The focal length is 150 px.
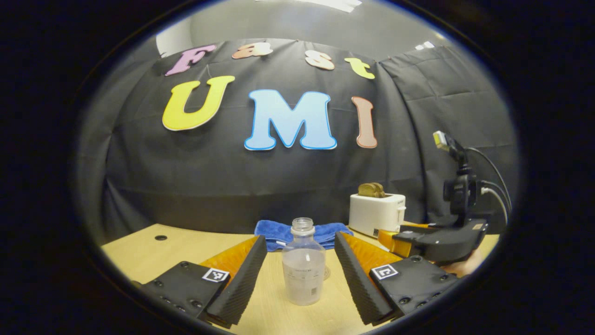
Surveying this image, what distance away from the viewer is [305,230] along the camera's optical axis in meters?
0.185

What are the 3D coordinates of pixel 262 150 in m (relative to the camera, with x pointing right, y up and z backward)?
(-0.136, 0.087, -0.549)

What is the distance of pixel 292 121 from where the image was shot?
22.57 inches

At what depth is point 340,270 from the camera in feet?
1.000

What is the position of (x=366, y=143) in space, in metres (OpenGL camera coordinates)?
(0.329, 0.145, -0.652)

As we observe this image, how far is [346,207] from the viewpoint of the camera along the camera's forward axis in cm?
60.7

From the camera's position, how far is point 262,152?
1.800 feet

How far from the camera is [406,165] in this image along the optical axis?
69.3 centimetres

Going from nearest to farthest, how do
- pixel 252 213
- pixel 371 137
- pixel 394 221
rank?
pixel 394 221
pixel 252 213
pixel 371 137

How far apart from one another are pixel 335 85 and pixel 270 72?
34.8cm

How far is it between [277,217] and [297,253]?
39.0 centimetres

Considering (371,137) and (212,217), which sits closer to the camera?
(212,217)

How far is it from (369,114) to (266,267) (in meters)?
0.876

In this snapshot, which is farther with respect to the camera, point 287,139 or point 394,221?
point 287,139

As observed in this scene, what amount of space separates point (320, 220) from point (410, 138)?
778 mm

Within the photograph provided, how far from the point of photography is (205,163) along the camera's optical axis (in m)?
0.506

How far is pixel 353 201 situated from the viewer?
568 millimetres

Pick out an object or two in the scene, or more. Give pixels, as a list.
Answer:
- wooden table (139, 251)
- uncapped water bottle (303, 267)
